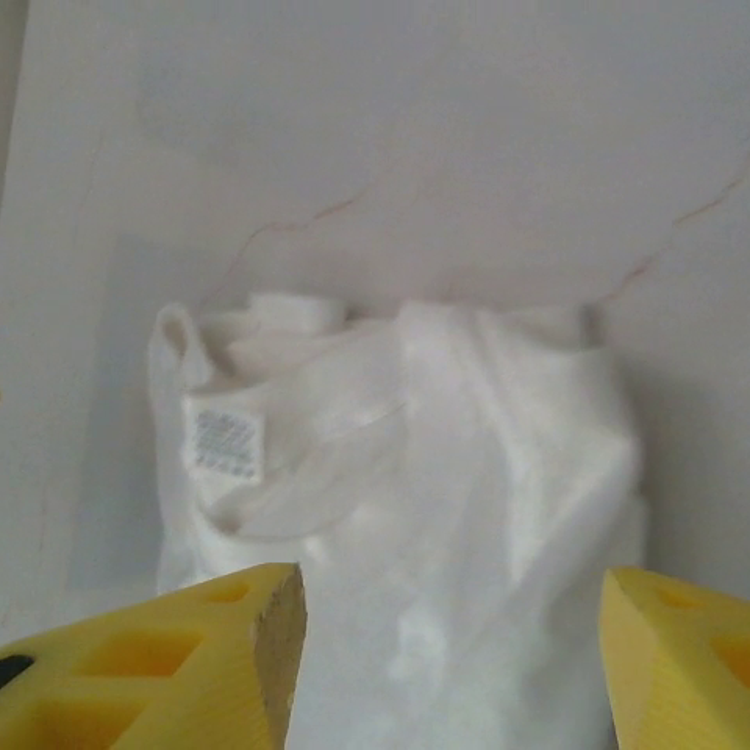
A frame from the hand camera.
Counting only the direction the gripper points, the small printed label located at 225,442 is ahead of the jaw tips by 10.8 cm.
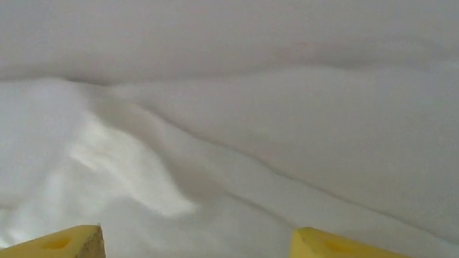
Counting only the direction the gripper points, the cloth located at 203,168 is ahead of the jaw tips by 6.2 cm.
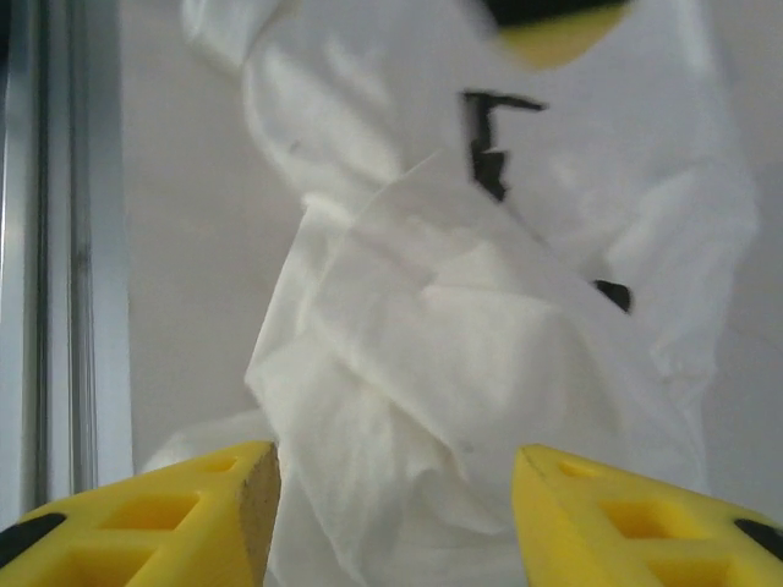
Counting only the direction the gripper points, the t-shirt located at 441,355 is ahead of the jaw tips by 5.6 cm.
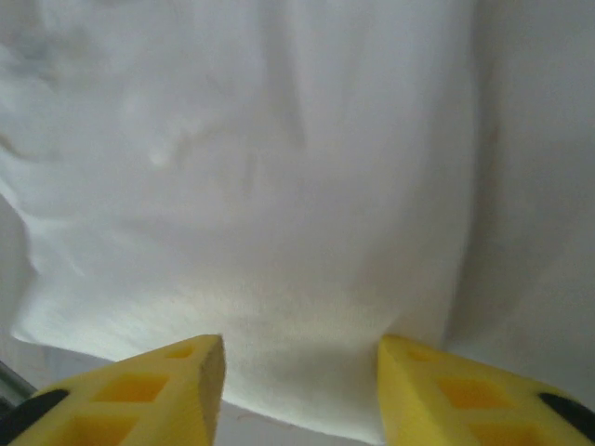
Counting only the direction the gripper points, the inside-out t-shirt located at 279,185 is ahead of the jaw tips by 2.4 cm.
